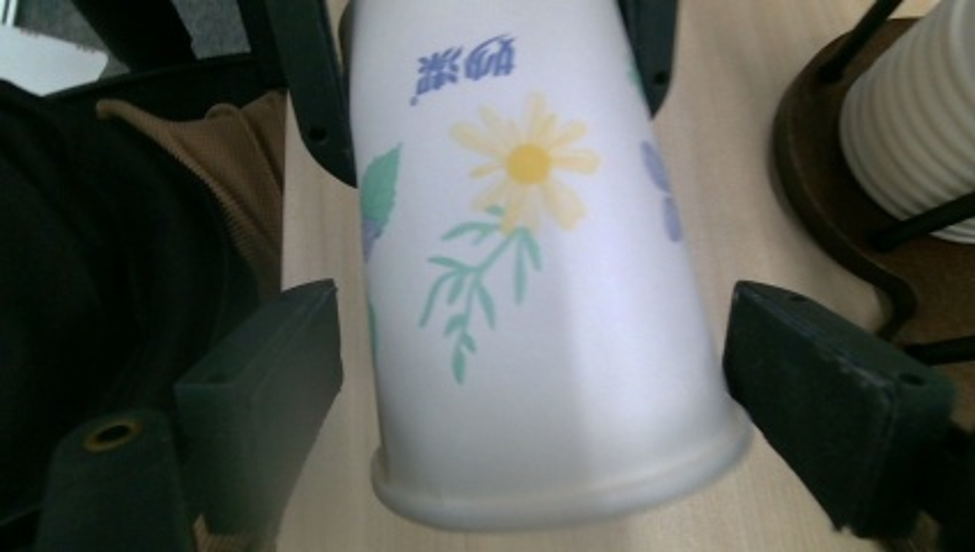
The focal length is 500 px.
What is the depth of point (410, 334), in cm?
7.0
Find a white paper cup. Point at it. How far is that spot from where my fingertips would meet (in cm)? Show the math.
Where the fingertips would meet: at (526, 304), depth ≈ 11.2 cm
White paper cup: at (559, 415), depth ≈ 6.4 cm
Forward = object depth − fingertip depth = 6.4 − 11.2 = -4.8 cm
Right of the fingertips ≈ 0.1 cm
Down from the fingertips ≈ 1.1 cm
Straight-line distance = √(forward² + right² + down²) = √((-4.8)² + 0.1² + 1.1²) = 4.9 cm
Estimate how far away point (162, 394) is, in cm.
21.0
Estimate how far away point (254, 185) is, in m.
0.278
